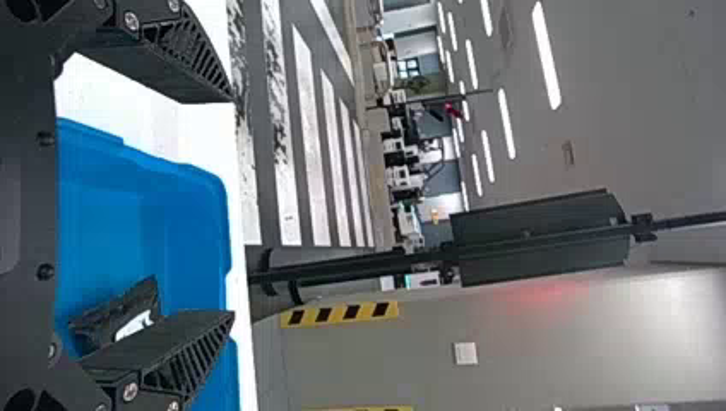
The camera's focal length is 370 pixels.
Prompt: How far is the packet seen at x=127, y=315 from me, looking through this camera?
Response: 343 millimeters.

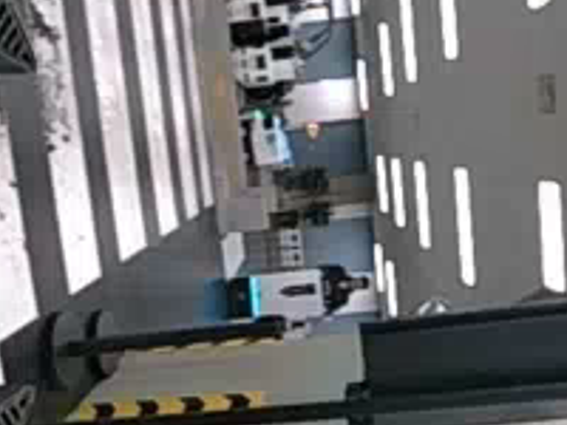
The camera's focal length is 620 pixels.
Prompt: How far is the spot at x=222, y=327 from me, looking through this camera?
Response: 2418 millimeters.

